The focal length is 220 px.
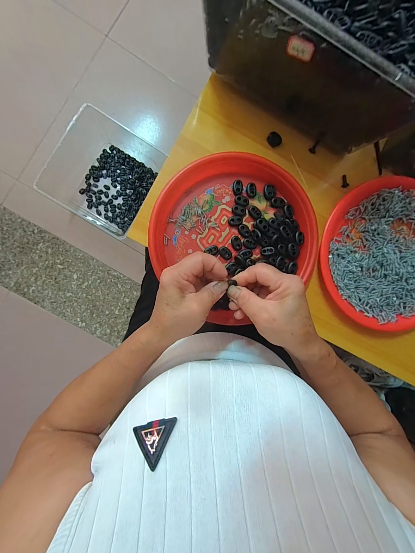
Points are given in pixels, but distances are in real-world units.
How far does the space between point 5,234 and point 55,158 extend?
35.3 centimetres

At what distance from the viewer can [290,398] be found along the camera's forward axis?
0.216 metres

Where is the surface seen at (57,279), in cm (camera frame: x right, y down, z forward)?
(-54.9, 1.0, 81.2)

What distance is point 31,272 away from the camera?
80.5cm

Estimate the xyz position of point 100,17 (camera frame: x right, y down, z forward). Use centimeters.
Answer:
(-58.2, -140.8, 120.0)

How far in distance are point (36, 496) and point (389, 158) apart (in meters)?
0.584

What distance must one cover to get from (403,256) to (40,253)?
1025mm

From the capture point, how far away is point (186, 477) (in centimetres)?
16.0

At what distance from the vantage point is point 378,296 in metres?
0.345

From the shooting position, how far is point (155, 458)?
169 millimetres

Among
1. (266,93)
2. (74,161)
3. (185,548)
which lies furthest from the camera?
(74,161)

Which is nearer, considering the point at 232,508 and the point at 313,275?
the point at 232,508

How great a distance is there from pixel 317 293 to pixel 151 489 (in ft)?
1.034

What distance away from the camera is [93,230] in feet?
2.702

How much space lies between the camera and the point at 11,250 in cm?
80.1

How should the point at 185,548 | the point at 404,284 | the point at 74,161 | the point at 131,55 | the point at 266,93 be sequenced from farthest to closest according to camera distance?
the point at 131,55, the point at 74,161, the point at 404,284, the point at 266,93, the point at 185,548

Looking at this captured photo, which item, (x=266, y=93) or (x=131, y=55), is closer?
(x=266, y=93)

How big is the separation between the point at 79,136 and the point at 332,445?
0.947 metres

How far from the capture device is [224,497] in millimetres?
152

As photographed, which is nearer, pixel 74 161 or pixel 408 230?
pixel 408 230

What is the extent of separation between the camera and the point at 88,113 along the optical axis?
687 mm

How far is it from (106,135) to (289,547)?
100.7 centimetres

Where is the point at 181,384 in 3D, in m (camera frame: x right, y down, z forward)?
(-0.026, 0.105, 0.217)
